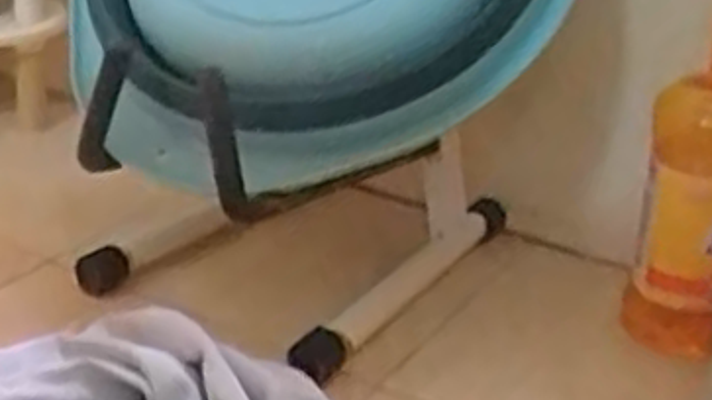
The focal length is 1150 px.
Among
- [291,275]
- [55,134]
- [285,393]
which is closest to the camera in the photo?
[285,393]

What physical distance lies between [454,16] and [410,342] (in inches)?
9.39

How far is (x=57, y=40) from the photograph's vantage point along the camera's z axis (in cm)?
112.1

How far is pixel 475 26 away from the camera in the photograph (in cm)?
74.3

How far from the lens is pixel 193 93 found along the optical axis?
0.735 m

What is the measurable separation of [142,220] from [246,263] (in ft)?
0.429

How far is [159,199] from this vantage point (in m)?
1.079

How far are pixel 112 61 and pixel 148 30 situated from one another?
58 mm

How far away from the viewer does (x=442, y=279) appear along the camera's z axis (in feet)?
2.948

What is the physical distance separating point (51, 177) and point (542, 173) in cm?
47.7

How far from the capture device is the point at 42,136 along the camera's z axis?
113.9 centimetres

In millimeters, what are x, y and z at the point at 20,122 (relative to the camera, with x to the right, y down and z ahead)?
(-335, -77, 1142)

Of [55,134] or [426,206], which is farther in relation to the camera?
[55,134]

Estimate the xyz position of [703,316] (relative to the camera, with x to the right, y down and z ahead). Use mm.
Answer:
(244, 82, 811)

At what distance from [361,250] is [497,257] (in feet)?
0.372

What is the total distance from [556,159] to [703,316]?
0.654 ft

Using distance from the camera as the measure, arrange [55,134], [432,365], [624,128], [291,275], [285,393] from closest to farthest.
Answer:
[285,393]
[432,365]
[624,128]
[291,275]
[55,134]

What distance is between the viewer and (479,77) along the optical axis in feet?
2.393

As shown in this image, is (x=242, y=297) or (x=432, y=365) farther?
(x=242, y=297)

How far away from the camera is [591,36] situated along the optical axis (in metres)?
0.910

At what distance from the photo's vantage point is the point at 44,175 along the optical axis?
44.34 inches

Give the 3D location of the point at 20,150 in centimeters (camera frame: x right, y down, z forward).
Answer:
(-33.5, -5.0, 114.3)
